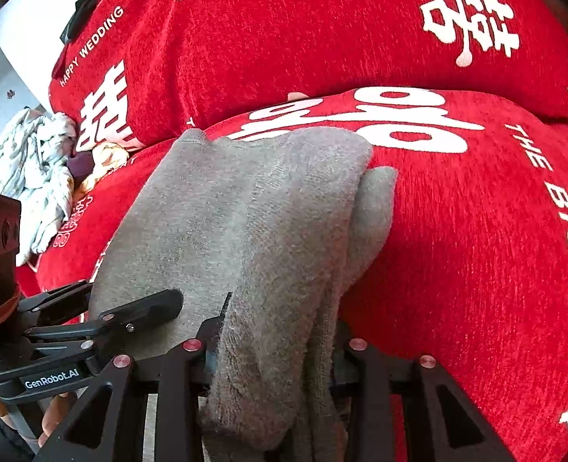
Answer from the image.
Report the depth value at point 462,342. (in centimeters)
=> 9.2 cm
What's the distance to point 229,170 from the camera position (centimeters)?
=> 18.1 cm
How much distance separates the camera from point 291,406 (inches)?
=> 2.5 in
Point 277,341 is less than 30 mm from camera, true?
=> no
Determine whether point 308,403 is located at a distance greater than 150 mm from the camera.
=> no
